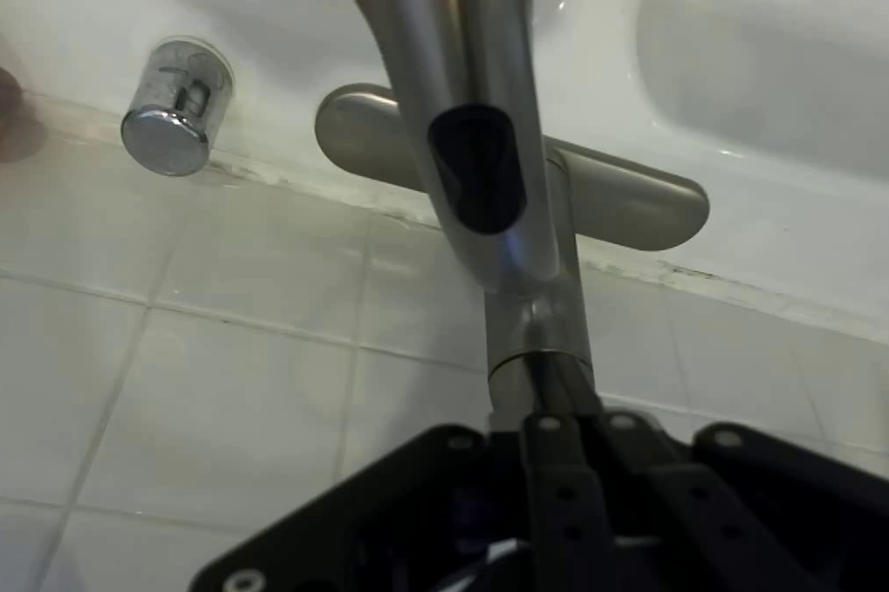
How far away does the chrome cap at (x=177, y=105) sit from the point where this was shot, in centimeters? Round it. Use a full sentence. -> The range from the camera to the chrome cap at (x=177, y=105) is 30 centimeters.
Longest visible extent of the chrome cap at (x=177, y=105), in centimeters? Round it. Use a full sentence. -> Taking its longest dimension, the chrome cap at (x=177, y=105) measures about 7 centimeters.
